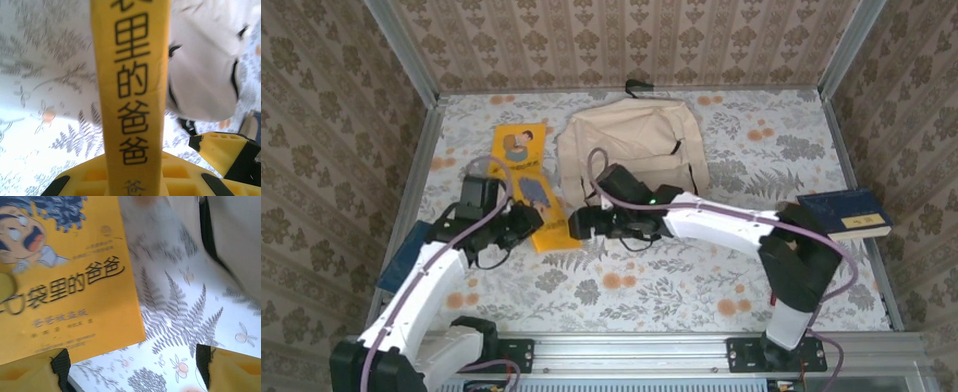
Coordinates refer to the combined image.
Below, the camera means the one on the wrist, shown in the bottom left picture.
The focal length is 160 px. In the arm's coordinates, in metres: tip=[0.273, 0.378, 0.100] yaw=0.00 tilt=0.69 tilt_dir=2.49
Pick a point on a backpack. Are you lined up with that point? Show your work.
Backpack: at (236, 232)
Where the gripper would land if it went straight down: (180, 322)
Error right in the picture: about 0.050 m
Error up in the picture: about 0.080 m
Picture right, in the arm's axes = (cos(yaw), sin(yaw)) = (cos(0.00), sin(0.00)) = (1.000, 0.000)
Picture up, in the arm's axes = (-sin(yaw), cos(yaw)) = (0.000, 1.000)
Move = error right * picture right + error up * picture up = 0.050 * (1.000, 0.000) + 0.080 * (0.000, 1.000) = (0.050, 0.080) m
New position = tip + move = (0.273, 0.378) + (0.050, 0.080) = (0.323, 0.458) m
Distance to move = sqrt(0.050^2 + 0.080^2) = 0.094 m
Lined up (within 0.02 m)? 0.094 >= 0.02, so no
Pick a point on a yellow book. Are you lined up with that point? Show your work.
Yellow book: at (69, 290)
Where the gripper would land if it went straight down: (180, 322)
Error right in the picture: about -0.062 m
Error up in the picture: about 0.037 m
Picture right, in the arm's axes = (cos(yaw), sin(yaw)) = (cos(0.00), sin(0.00)) = (1.000, 0.000)
Picture up, in the arm's axes = (-sin(yaw), cos(yaw)) = (0.000, 1.000)
Move = error right * picture right + error up * picture up = -0.062 * (1.000, 0.000) + 0.037 * (0.000, 1.000) = (-0.062, 0.037) m
New position = tip + move = (0.273, 0.378) + (-0.062, 0.037) = (0.211, 0.415) m
Distance to move = sqrt((-0.062)^2 + 0.037^2) = 0.072 m
Lined up (within 0.02 m)? 0.072 >= 0.02, so no
